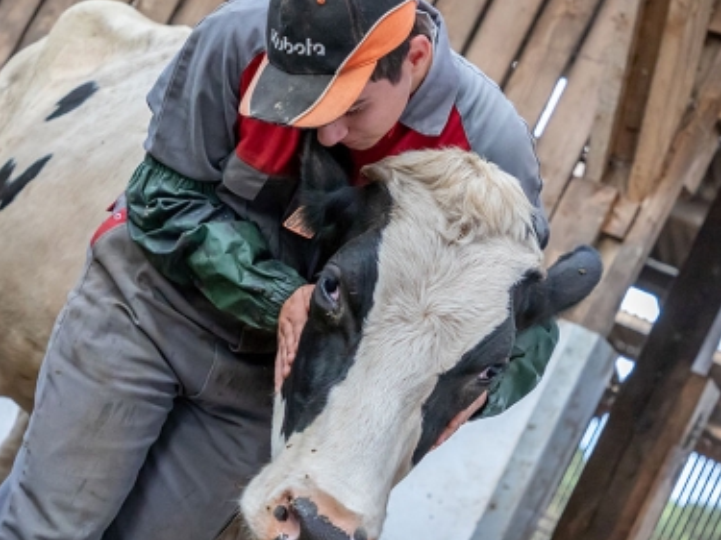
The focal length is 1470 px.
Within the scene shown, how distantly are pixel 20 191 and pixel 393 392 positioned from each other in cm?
175

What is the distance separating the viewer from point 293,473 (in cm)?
233

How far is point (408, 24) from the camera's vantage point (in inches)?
97.2

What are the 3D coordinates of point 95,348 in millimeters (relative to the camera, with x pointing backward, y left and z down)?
(-2660, 478, 142)

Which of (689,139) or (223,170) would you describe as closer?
(223,170)

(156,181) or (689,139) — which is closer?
(156,181)

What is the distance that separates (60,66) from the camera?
4.59 m

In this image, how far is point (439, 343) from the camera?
2475 mm

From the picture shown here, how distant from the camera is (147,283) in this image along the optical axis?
273cm

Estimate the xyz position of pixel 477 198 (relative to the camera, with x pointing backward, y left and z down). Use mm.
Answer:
(-2589, -208, -126)

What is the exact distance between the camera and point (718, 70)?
191 inches

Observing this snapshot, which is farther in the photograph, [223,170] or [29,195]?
[29,195]

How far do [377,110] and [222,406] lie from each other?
2.23 ft

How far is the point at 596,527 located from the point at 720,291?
4.79 feet

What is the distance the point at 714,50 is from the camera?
16.1 feet

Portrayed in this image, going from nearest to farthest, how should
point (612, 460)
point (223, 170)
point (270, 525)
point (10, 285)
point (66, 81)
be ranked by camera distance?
1. point (270, 525)
2. point (223, 170)
3. point (10, 285)
4. point (66, 81)
5. point (612, 460)

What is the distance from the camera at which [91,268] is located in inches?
111

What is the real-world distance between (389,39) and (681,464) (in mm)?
4635

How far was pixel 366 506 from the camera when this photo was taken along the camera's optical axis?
2.30m

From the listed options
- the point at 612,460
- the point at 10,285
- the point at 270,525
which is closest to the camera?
the point at 270,525

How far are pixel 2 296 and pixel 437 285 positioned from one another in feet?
5.18

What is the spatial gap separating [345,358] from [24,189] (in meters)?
1.66

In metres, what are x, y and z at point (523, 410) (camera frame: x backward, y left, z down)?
(-4.90, -0.55, 0.47)
